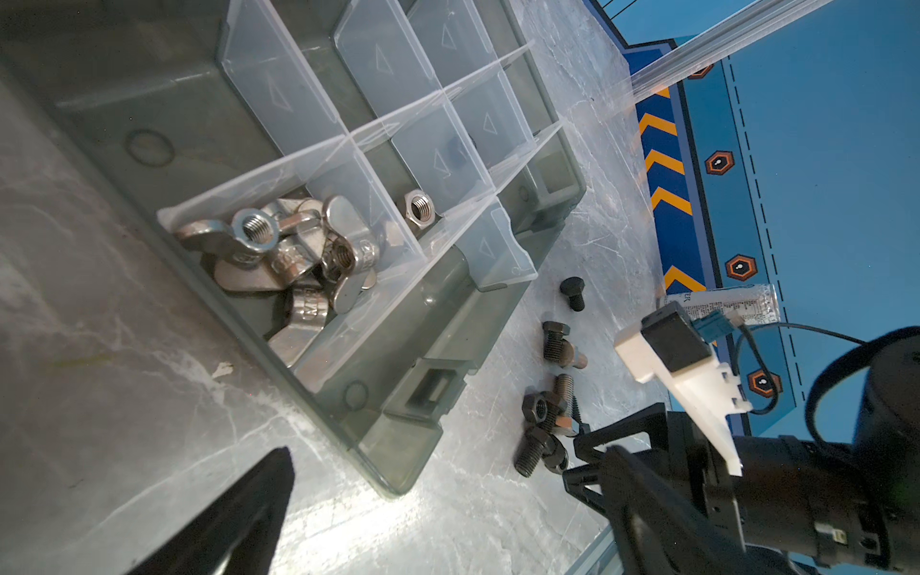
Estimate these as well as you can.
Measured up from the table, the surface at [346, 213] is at 4 cm.
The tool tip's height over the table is 10 cm.
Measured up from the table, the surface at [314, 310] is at 2 cm.
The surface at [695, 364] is 13 cm above the table.
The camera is 18 cm above the table.
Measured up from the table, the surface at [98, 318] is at 0 cm.
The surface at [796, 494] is 16 cm above the table.
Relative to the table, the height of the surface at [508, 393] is 0 cm.
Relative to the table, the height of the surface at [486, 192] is 5 cm.
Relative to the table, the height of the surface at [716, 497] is 13 cm.
